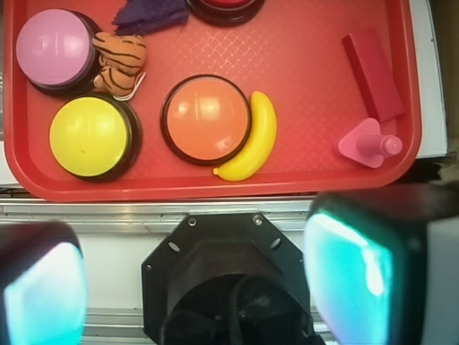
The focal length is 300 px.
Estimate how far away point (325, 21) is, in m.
0.297
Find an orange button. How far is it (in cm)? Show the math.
Position in the image: (205, 118)
Edges: (200, 165), (211, 75)
Size in pixels = √((211 − 200)² + (165 − 75)²) = 91 px
Actual size ≈ 8.1 cm
Distance from the camera = focal length × actual size ÷ size in pixels = 300 × 8.1 ÷ 91 = 26.7 cm
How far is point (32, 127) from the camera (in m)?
0.285
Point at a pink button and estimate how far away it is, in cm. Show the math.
Position in the image: (57, 49)
Edges: (15, 49), (96, 49)
Size in pixels = 96 − 15 = 81 px
Actual size ≈ 7.4 cm
Distance from the camera = focal length × actual size ÷ size in pixels = 300 × 7.4 ÷ 81 = 27.4 cm
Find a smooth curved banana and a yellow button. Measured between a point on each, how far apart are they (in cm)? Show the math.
Smooth curved banana: at (254, 140), depth ≈ 27.0 cm
Yellow button: at (90, 137), depth ≈ 25.2 cm
Difference in the image plane ≈ 14.3 cm
Depth difference = 27.0 − 25.2 = 1.8 cm
Distance = √(difference in the image plane² + depth difference²) = √(14.3² + 1.8²) = 14.4 cm
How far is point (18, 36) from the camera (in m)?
0.281
